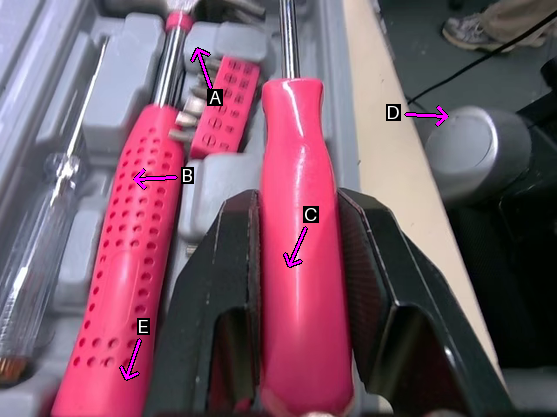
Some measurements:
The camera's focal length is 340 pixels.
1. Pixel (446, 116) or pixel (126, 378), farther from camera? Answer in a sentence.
The more distant is pixel (446, 116).
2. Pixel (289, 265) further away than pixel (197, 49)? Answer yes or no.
no
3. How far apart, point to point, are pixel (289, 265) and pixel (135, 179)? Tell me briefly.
Looks like 6 cm.
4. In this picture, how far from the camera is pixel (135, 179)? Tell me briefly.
Somewhere near 11 cm.
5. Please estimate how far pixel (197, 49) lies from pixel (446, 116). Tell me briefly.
Close to 28 cm.
